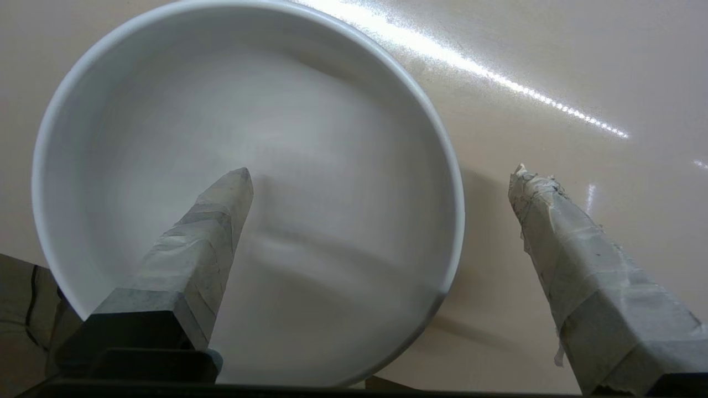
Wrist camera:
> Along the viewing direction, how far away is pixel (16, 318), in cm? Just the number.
125.6
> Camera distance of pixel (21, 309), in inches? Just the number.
49.0
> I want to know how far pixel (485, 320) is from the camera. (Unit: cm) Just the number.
17.5
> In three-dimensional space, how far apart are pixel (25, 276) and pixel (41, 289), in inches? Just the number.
2.6
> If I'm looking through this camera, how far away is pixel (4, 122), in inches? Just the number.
5.7
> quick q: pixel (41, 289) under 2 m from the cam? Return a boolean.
true
